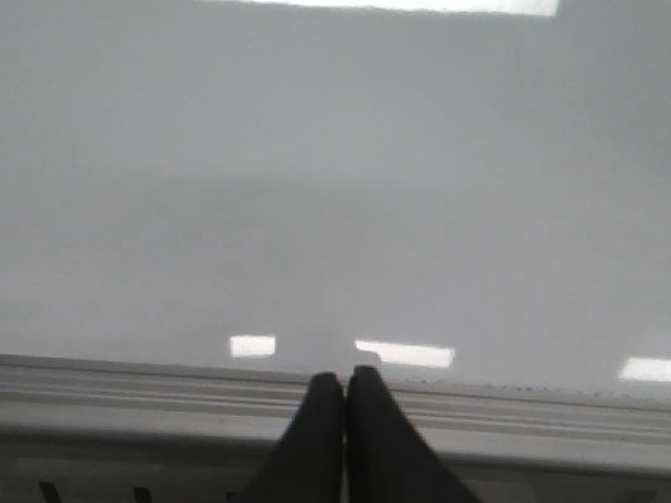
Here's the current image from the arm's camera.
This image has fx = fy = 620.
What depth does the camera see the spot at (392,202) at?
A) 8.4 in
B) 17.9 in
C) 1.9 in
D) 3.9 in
A)
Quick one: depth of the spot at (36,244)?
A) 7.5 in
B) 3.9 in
A)
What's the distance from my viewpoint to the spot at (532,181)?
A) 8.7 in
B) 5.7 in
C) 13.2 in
A)
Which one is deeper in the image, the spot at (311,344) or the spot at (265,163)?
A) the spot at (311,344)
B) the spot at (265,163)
B)
